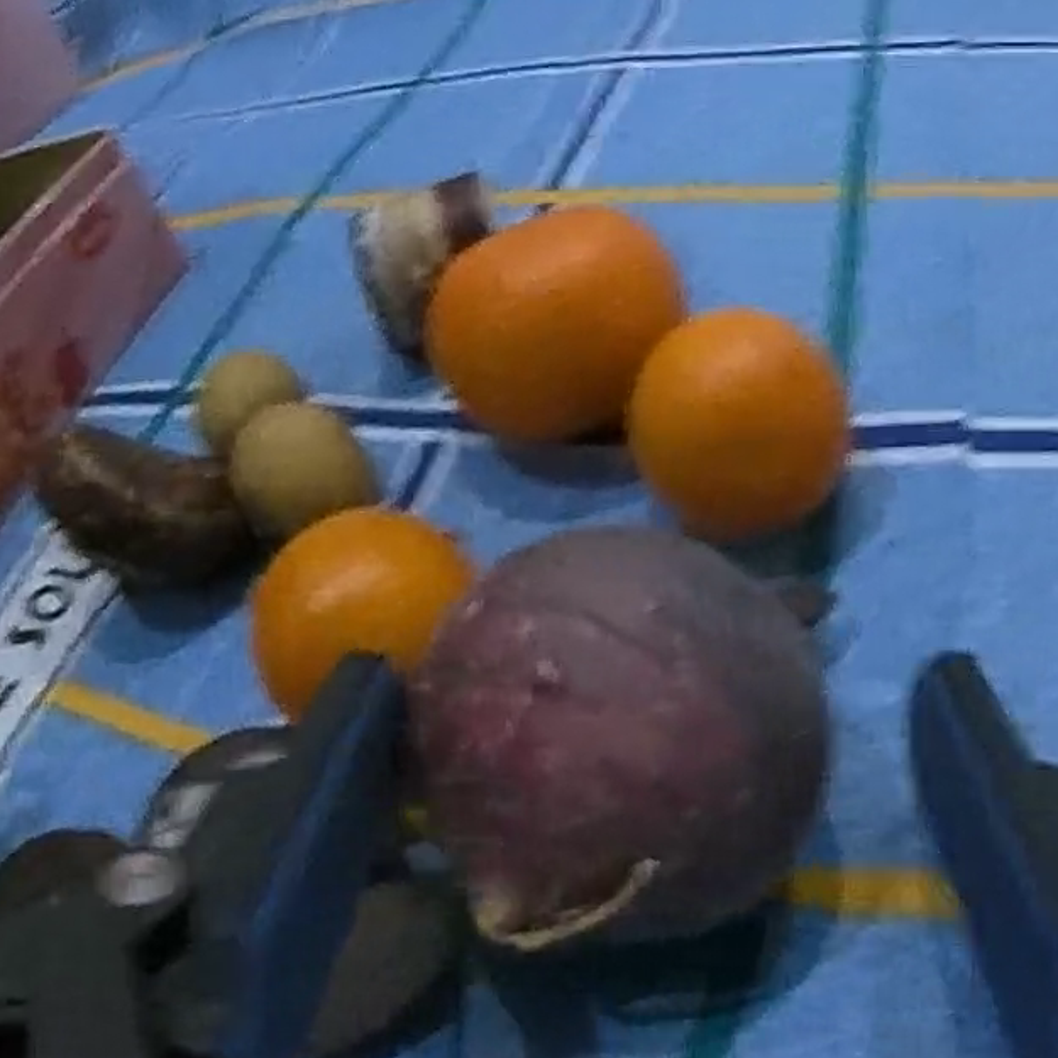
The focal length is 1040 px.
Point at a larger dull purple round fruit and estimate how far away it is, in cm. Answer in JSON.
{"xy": [622, 733], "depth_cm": 9.4}
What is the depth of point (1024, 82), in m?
0.255
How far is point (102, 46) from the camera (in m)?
0.494
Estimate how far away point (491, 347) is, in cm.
17.7
